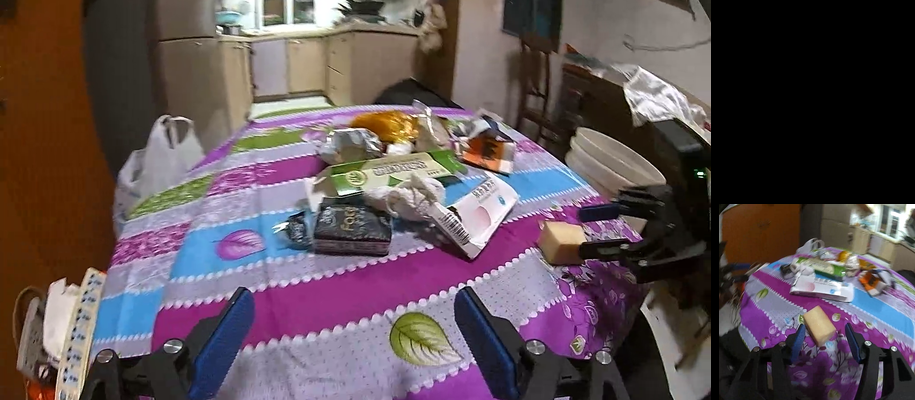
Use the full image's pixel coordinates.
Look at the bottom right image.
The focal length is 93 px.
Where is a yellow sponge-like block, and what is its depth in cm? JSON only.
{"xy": [818, 324], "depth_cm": 12.3}
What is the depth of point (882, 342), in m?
0.127
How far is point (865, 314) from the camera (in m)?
0.166
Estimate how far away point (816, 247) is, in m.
0.745
